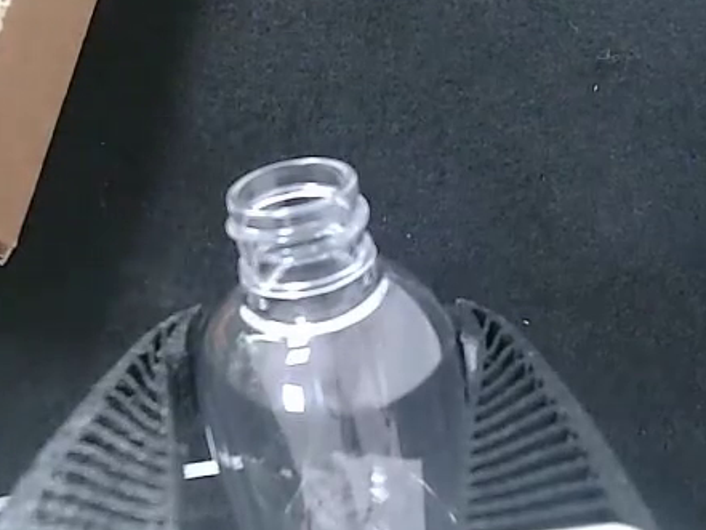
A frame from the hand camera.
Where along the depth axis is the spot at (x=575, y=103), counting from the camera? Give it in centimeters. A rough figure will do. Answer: Roughly 22 cm from the viewpoint.
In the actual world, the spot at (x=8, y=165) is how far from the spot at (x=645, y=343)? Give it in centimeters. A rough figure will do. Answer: Somewhere around 17 cm.
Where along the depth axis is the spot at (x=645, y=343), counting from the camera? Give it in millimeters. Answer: It's about 203 mm away.
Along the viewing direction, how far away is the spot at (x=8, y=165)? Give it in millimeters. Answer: The camera is 182 mm from the spot at (x=8, y=165).
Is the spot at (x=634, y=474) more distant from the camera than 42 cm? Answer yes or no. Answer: no
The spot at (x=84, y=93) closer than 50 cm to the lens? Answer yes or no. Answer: yes
